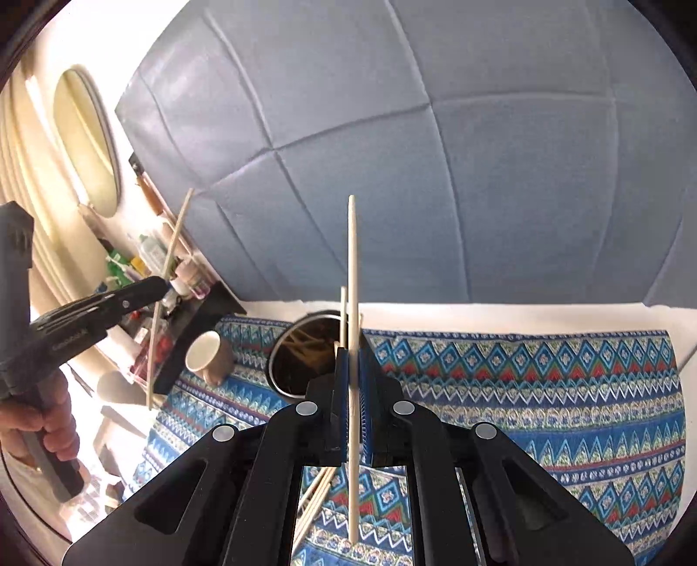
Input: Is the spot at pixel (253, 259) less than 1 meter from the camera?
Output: yes
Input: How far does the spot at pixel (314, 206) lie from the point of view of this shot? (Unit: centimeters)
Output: About 36.2 centimeters from the camera.
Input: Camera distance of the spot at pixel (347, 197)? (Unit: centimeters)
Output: Depth: 33.2 centimeters.
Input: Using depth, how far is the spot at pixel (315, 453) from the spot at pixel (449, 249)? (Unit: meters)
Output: Best guess: 0.319 meters.
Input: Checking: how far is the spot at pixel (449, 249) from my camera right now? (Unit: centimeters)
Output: I'd estimate 33.3 centimeters.
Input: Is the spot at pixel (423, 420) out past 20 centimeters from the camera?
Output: no
